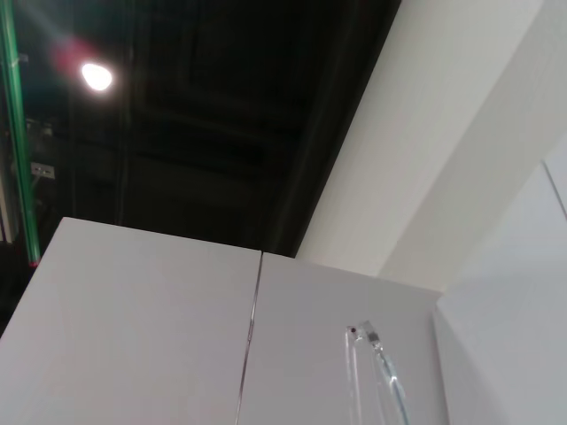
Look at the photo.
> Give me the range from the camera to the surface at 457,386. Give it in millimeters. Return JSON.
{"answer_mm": 895}
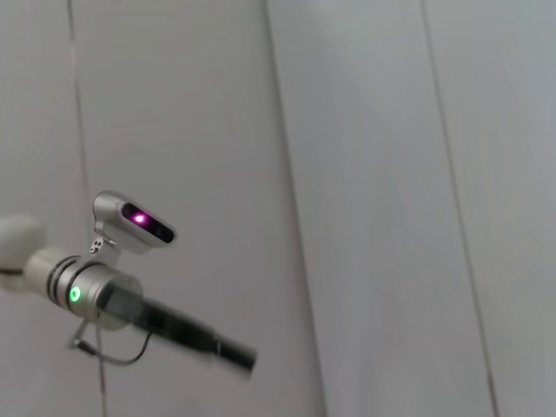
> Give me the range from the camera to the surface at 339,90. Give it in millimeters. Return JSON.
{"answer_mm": 820}
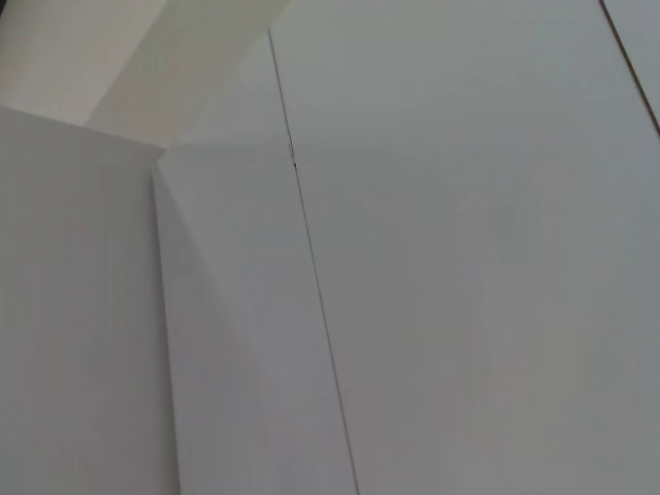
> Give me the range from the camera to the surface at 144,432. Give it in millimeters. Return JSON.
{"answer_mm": 935}
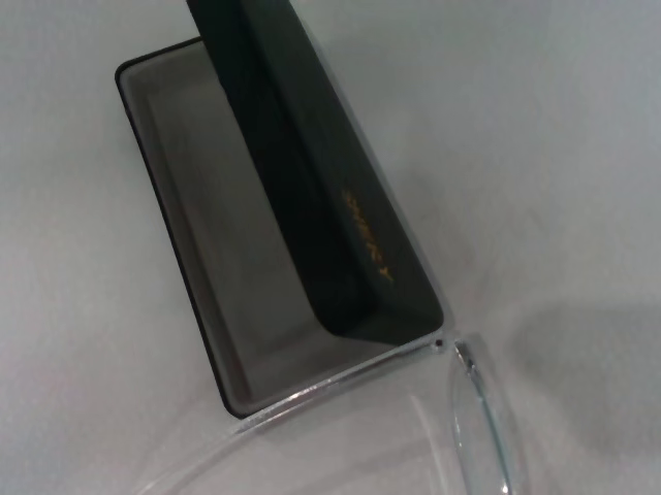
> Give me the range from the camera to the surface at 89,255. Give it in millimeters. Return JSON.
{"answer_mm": 302}
